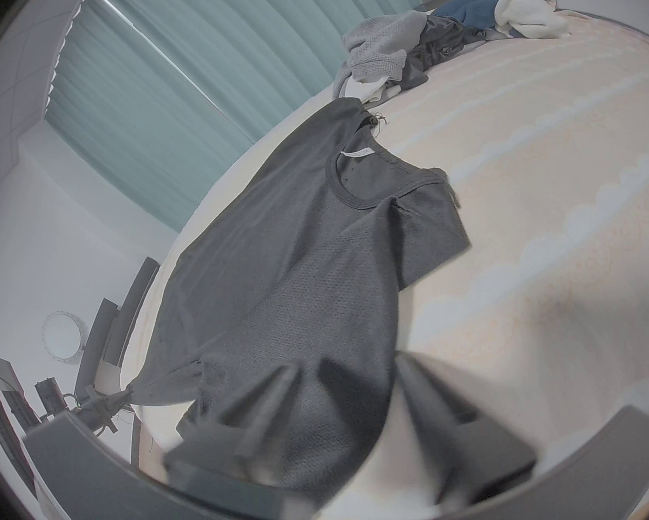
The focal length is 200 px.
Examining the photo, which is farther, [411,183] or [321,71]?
[321,71]

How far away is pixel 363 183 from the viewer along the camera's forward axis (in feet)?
0.55

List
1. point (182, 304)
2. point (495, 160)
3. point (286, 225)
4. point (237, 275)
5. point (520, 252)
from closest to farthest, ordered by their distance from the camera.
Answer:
point (520, 252) → point (495, 160) → point (286, 225) → point (237, 275) → point (182, 304)

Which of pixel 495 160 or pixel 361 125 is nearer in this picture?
pixel 495 160

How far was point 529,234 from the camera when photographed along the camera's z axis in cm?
6.7

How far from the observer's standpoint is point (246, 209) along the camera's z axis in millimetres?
323

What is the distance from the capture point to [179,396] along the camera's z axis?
0.18 metres

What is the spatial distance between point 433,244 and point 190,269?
43.6 centimetres

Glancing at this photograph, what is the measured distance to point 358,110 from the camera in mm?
227

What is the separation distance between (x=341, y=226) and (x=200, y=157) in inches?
79.15

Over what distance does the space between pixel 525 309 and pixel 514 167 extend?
0.294 ft

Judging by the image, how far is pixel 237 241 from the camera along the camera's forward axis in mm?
279

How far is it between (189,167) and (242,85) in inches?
37.11

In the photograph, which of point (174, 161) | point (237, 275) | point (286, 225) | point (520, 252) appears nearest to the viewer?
point (520, 252)

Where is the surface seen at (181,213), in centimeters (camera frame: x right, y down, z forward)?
(-168.7, -51.9, 207.8)

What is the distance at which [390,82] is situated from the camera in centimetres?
23.3

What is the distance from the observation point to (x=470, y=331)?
2.72 inches

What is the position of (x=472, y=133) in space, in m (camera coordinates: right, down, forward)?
(0.117, -0.101, 0.119)

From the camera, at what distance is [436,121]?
155 millimetres

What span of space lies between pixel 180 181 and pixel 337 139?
2203 millimetres

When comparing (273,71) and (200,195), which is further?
(200,195)

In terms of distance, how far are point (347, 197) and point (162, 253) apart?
2.73m

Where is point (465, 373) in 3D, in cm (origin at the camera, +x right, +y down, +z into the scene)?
(5.4, 4.5, 6.2)
